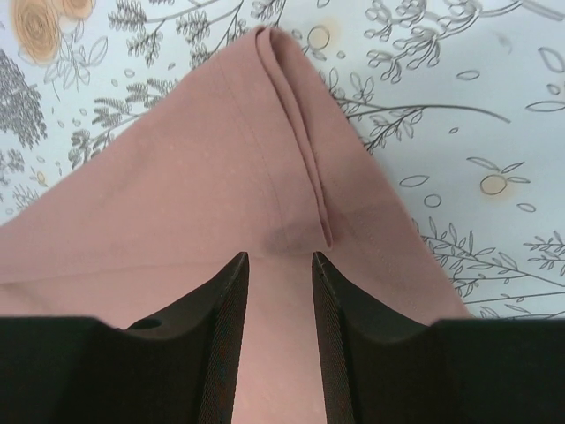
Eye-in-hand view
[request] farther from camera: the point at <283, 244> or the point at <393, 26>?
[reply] point at <283, 244>
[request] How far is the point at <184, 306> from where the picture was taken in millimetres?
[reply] 89
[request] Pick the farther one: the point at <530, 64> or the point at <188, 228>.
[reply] point at <188, 228>
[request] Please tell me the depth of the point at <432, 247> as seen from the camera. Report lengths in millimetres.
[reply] 149
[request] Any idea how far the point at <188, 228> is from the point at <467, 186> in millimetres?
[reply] 145
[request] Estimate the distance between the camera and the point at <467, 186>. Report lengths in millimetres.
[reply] 135
